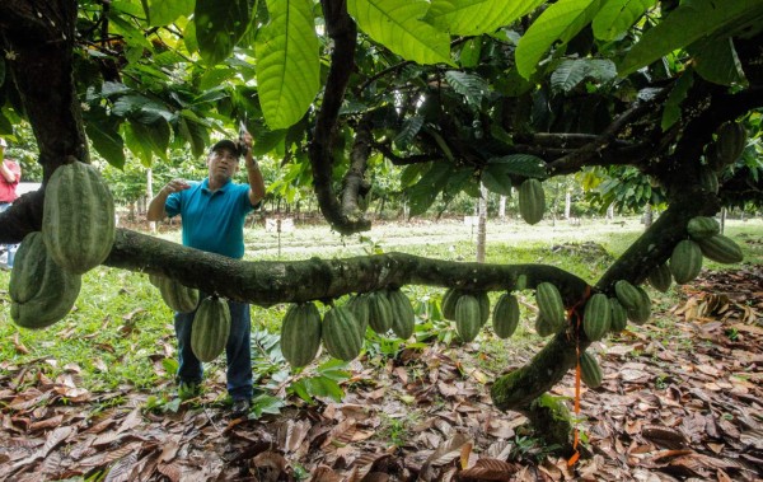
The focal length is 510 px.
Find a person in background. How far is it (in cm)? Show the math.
Location: (224, 238)
Edges: (214, 146), (234, 416)
Apparent size = √((234 − 214)² + (416 − 146)²) = 271 px
True size ≈ 172.1 cm
Distance from the camera = focal length × true size ÷ apparent size = 510 × 172.1 ÷ 271 = 323.9 cm
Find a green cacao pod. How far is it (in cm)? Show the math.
Location: (78, 218)
Edges: (75, 162), (80, 274)
Apparent size = √((80 − 75)² + (274 − 162)²) = 112 px
True size ≈ 22.8 cm
Distance from the camera = focal length × true size ÷ apparent size = 510 × 22.8 ÷ 112 = 103.8 cm
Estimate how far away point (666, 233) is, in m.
2.017
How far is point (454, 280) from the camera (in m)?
1.825
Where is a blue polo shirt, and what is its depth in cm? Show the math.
Location: (213, 216)
Edges: (169, 195), (243, 233)
Apparent size = √((243 − 169)² + (233 − 195)²) = 83 px
True size ≈ 52.8 cm
Distance from the camera = focal length × true size ÷ apparent size = 510 × 52.8 ÷ 83 = 324.4 cm
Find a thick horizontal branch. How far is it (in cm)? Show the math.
Location: (319, 271)
Edges: (106, 263), (583, 282)
Apparent size = √((583 − 106)² + (282 − 263)²) = 477 px
True size ≈ 133.7 cm
Distance from the camera = focal length × true size ÷ apparent size = 510 × 133.7 ÷ 477 = 142.9 cm
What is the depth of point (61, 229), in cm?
103.1
